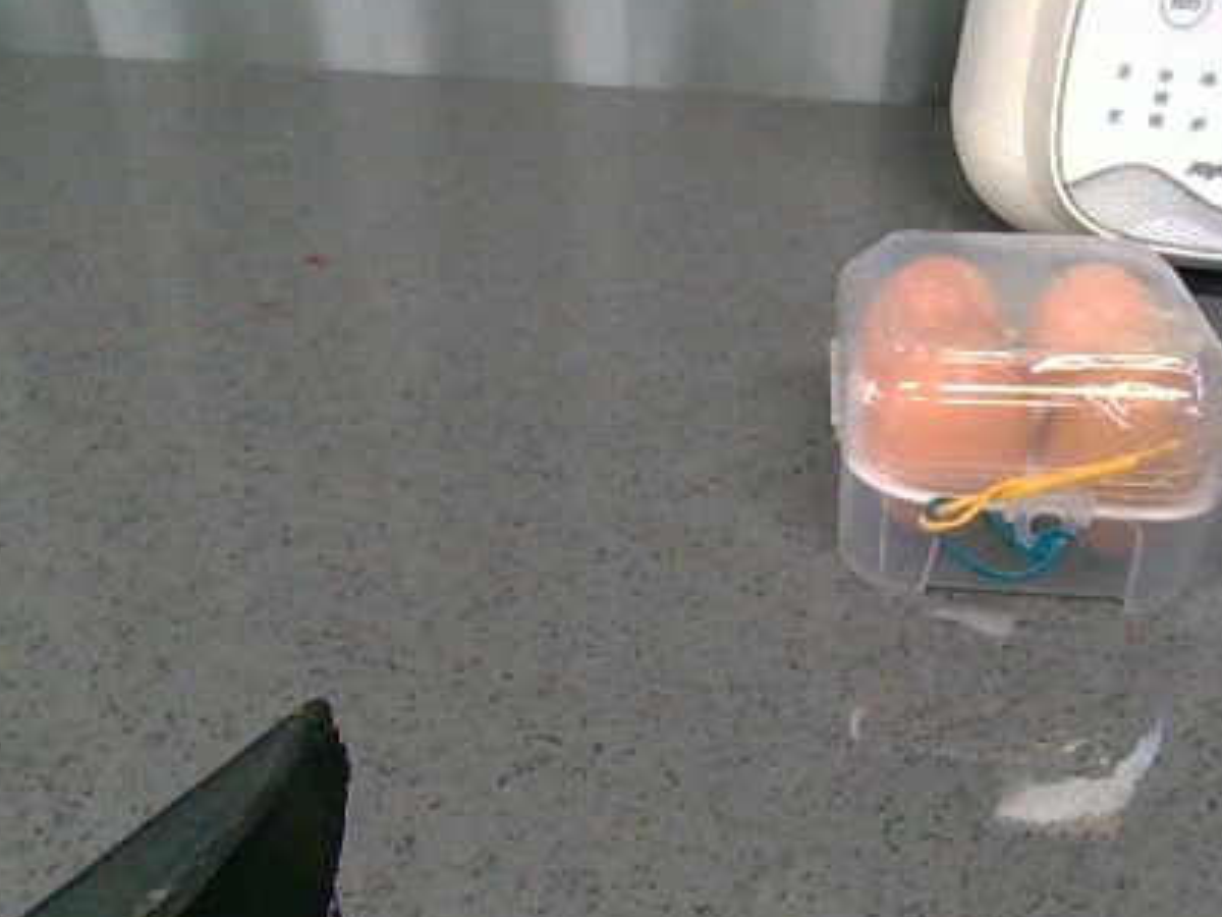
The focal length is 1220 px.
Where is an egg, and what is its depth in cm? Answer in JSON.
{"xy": [939, 304], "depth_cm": 32.9}
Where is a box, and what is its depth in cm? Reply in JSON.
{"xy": [1034, 389], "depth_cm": 29.5}
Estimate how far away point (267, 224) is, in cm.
52.2
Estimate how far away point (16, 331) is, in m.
0.42
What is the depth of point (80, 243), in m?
0.49
